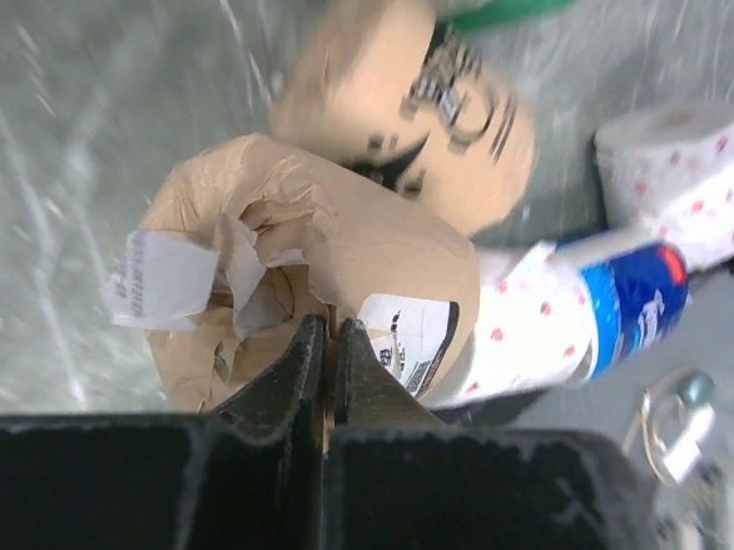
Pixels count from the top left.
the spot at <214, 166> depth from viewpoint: 0.15 m
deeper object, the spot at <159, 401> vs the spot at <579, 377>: The spot at <579, 377>
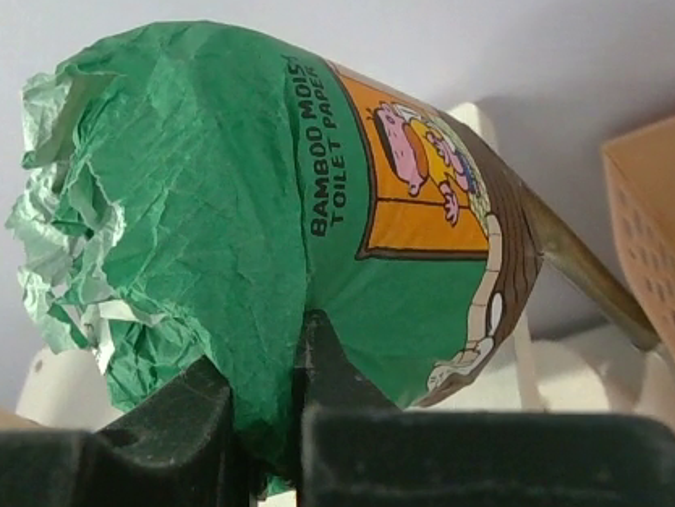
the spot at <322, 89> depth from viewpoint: 0.14 m
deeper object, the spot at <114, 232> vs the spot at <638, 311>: The spot at <638, 311>
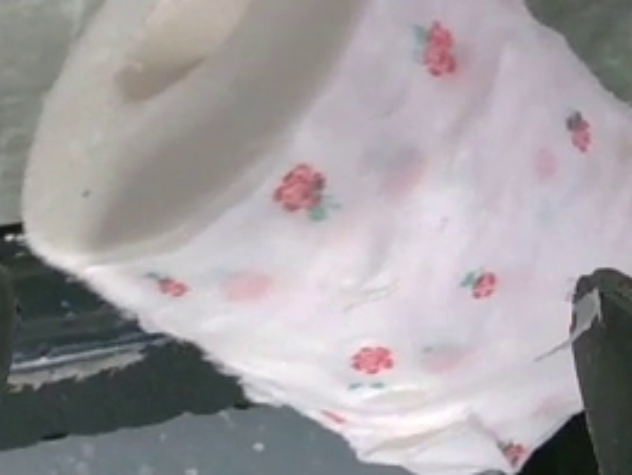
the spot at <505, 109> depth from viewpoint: 0.17 m
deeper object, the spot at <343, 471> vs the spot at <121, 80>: The spot at <343, 471>
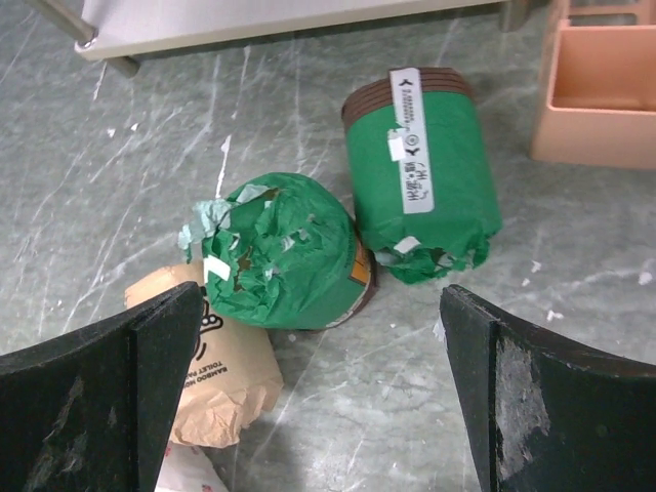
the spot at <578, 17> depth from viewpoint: 0.36 m
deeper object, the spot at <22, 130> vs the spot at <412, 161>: The spot at <22, 130>
